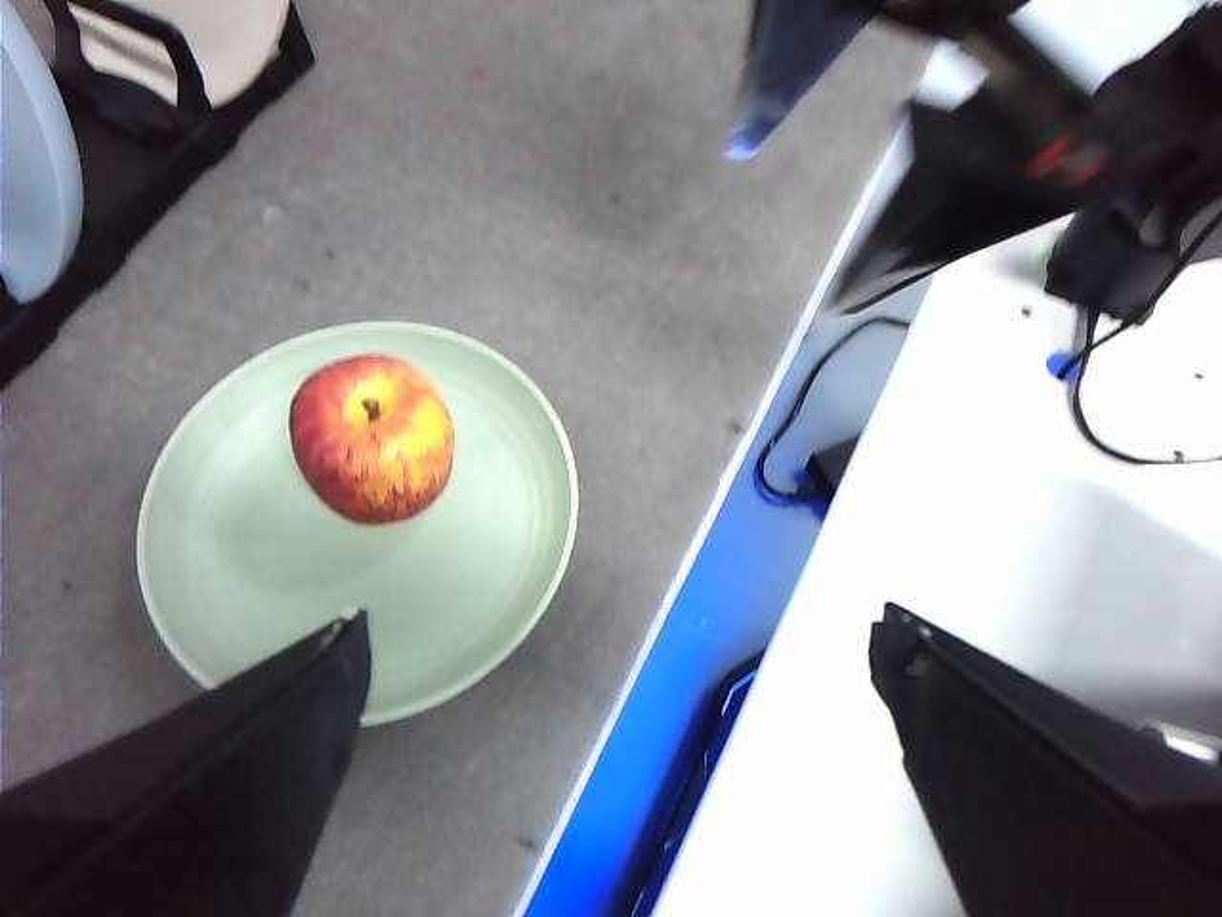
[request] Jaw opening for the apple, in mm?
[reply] 60
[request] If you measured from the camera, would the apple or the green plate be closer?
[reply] apple
